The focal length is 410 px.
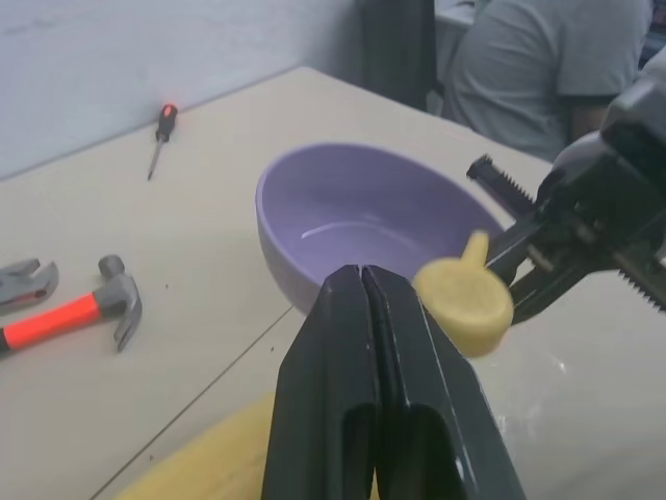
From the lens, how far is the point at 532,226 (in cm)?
17.2

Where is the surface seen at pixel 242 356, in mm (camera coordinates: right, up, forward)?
(-73, -85, 335)

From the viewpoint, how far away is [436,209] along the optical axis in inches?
10.09

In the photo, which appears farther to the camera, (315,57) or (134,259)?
(315,57)

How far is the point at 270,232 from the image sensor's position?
18.6cm

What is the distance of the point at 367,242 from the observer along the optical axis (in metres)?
0.250

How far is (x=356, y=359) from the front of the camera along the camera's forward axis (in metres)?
0.062

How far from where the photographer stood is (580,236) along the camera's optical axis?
0.165m

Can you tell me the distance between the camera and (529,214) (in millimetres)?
179

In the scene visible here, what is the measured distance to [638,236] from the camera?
15.8cm

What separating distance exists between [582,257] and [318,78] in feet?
2.451

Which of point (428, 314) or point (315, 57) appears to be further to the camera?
point (315, 57)

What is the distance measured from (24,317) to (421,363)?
0.384m

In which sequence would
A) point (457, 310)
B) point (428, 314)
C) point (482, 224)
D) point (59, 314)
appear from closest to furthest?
point (428, 314) < point (457, 310) < point (482, 224) < point (59, 314)

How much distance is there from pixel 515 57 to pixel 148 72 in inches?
27.57

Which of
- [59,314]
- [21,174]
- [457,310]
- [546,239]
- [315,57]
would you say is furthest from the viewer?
[315,57]

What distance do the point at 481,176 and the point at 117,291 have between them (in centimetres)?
29.9

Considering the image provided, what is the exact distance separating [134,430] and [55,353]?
3.72 inches

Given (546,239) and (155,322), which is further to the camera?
(155,322)

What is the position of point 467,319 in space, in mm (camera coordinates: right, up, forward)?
(36, -18, 109)

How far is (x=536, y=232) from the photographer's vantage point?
170 mm

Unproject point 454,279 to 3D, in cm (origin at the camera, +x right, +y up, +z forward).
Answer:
(3.5, -0.8, 11.9)

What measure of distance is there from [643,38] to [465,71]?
32.3 centimetres
